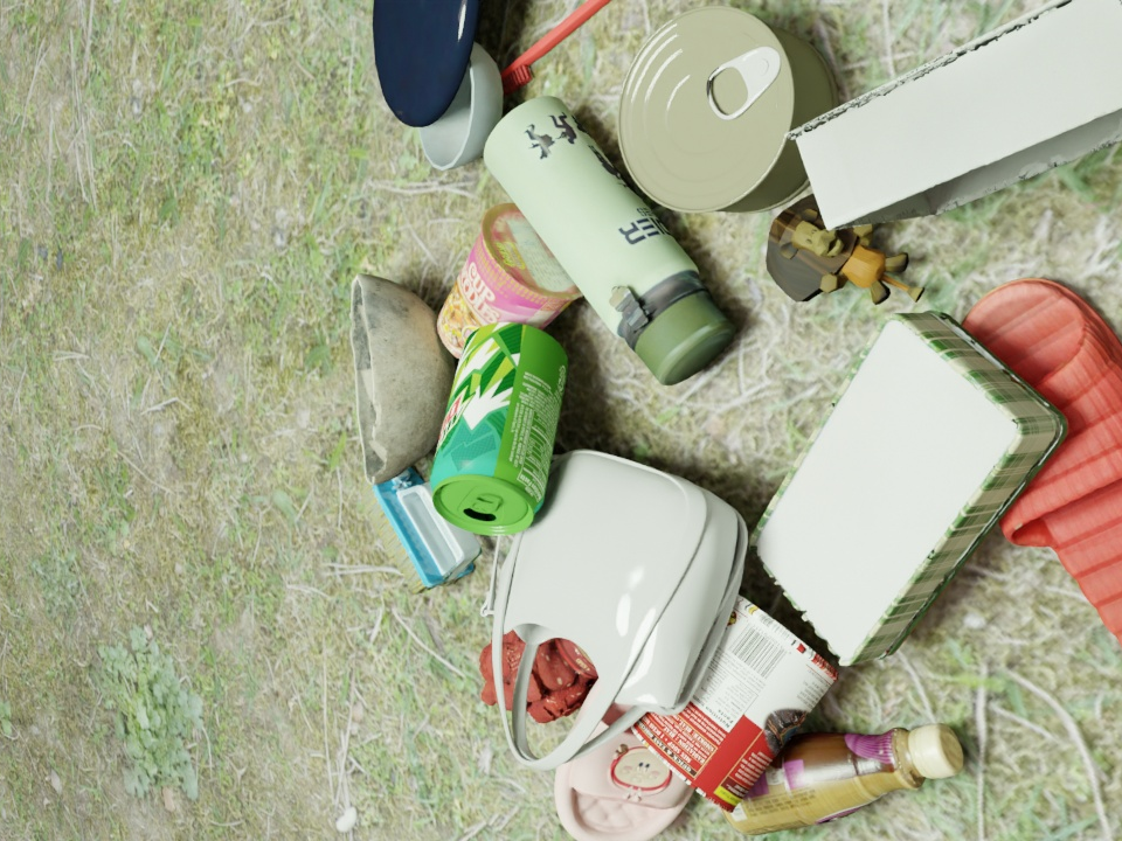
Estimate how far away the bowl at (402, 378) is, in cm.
91.4
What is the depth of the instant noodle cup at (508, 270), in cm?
84.4
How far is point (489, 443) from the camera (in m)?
0.749
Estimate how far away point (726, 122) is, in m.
0.672
